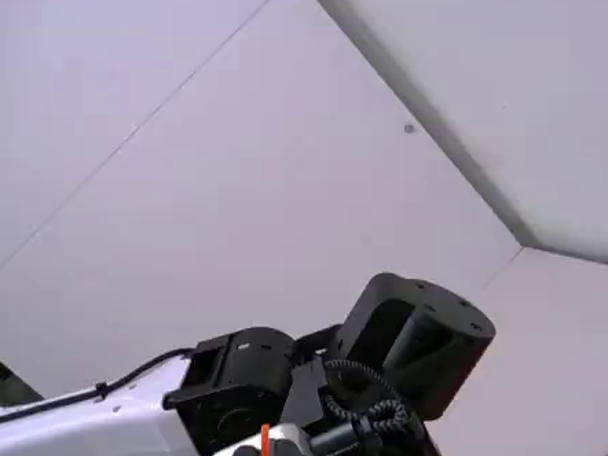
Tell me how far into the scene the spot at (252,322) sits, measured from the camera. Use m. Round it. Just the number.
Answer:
0.90
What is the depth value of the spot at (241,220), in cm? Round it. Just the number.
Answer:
88
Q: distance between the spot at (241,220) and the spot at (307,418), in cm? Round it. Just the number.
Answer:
68
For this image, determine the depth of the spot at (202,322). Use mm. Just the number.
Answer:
881
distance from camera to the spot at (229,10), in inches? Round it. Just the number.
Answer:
33
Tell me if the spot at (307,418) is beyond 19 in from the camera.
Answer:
no
